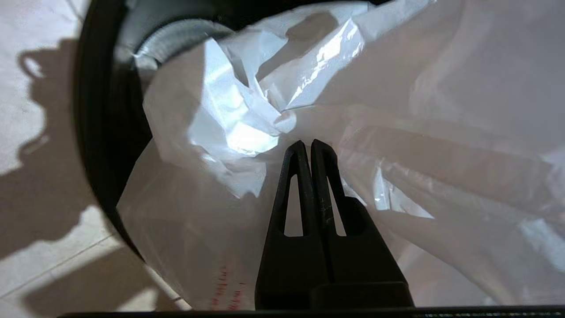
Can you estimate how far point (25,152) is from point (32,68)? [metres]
Around 0.103 metres.

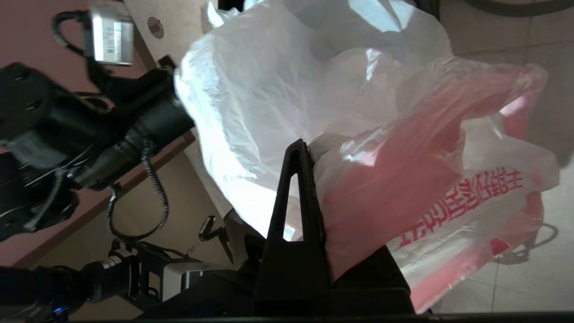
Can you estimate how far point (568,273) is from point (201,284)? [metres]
Around 0.798 metres.

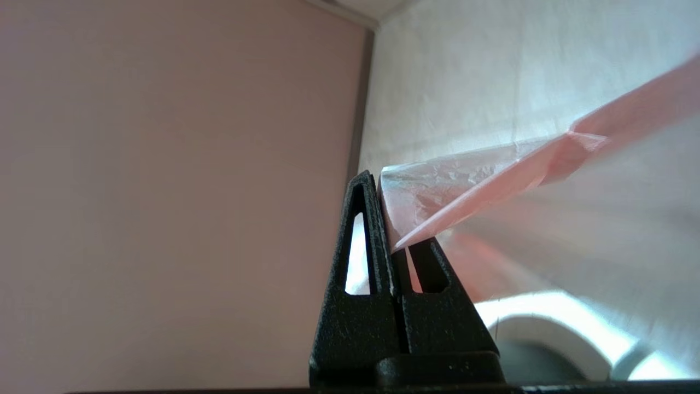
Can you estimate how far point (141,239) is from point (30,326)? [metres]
Around 0.288 metres.

